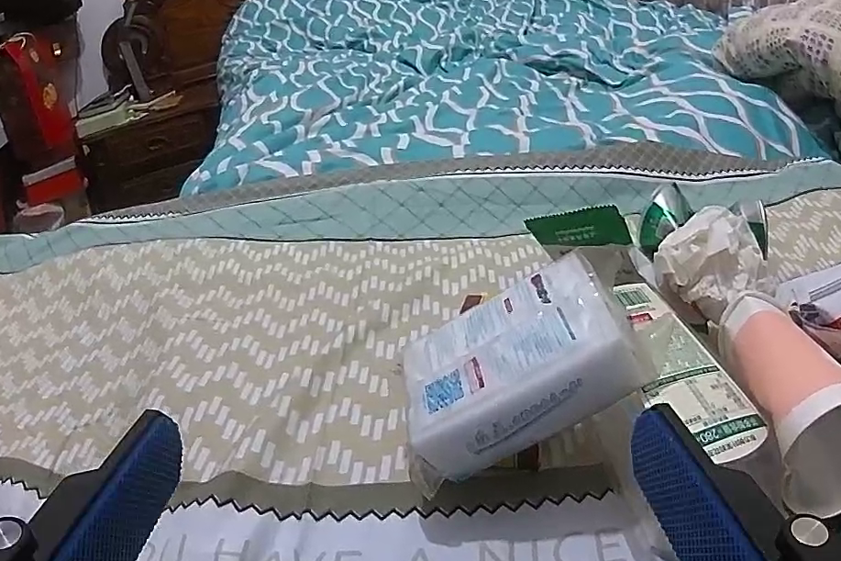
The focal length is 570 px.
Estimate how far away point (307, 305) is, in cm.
41.0
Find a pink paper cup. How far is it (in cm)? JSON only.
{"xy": [807, 395], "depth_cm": 15.8}
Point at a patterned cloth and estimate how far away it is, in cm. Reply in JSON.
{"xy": [149, 326], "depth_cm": 39.1}
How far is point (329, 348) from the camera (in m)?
0.355
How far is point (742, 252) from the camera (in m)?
0.244
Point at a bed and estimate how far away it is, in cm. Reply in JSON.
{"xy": [472, 87], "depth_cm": 100.1}
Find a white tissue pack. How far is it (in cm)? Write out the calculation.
Location: (518, 372)
Opposite edges: (407, 424), (622, 314)
Size in pixels = √((622 - 407)² + (424 - 314)²) = 242 px
Physical size ≈ 9.4 cm
Depth = focal length × physical size / size in pixels = 570 × 9.4 / 242 = 22.1 cm
